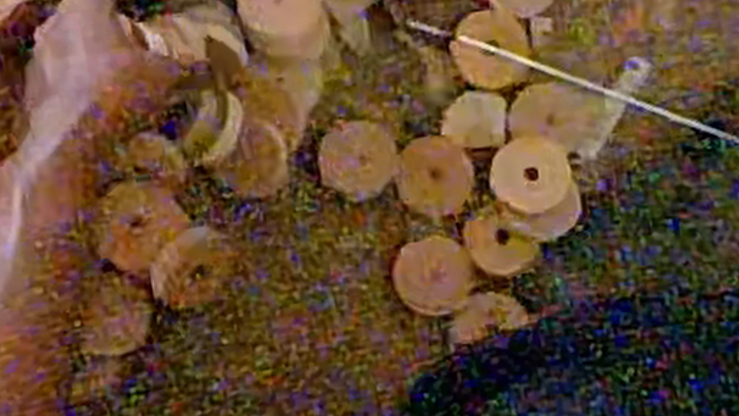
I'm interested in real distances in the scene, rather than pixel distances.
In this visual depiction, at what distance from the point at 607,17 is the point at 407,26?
5.57 inches

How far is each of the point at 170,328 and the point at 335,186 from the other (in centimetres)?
13.9

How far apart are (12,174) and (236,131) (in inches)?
5.38

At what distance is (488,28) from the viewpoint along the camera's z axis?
744 mm

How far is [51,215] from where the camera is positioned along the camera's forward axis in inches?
26.65

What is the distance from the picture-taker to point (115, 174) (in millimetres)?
691

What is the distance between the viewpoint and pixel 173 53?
0.686m

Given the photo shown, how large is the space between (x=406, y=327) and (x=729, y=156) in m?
0.246

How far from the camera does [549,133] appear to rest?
74.4 cm

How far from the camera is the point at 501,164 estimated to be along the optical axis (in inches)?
29.37

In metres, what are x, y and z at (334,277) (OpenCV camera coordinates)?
(-0.023, 0.045, 0.739)

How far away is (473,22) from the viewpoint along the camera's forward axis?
2.429 ft

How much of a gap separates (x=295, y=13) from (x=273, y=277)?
0.553 feet

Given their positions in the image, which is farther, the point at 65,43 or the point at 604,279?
the point at 604,279

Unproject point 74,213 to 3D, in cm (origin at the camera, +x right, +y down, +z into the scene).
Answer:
(-17.6, 0.3, 68.2)

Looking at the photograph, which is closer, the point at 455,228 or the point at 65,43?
the point at 65,43

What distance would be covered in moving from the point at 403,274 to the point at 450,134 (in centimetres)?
9.7

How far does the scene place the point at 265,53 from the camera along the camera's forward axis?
0.721 meters

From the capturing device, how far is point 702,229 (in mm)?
753

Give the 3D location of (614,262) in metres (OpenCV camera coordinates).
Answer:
(0.163, 0.036, 0.750)
